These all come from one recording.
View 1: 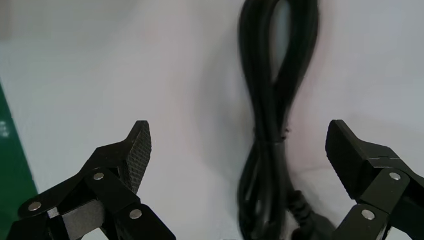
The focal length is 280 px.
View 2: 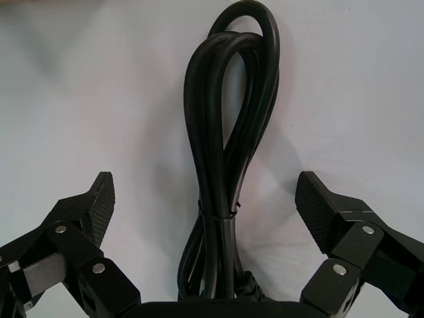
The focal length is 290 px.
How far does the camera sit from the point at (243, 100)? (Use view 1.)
About 8.4 inches.

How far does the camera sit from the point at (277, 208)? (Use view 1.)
Looks like 8.0 inches.

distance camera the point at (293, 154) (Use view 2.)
It's 6.5 inches away.

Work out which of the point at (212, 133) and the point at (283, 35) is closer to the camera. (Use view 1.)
Looks like the point at (283, 35).

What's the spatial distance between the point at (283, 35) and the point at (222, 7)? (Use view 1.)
It's about 1.9 inches.

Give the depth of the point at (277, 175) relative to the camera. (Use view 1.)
7.7 inches, roughly.

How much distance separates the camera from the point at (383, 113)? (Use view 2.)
It's roughly 5.9 inches from the lens.

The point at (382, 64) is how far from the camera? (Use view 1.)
I'd estimate 6.8 inches.

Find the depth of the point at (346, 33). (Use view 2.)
About 5.6 inches from the camera.

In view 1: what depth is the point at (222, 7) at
Approximately 7.7 inches.

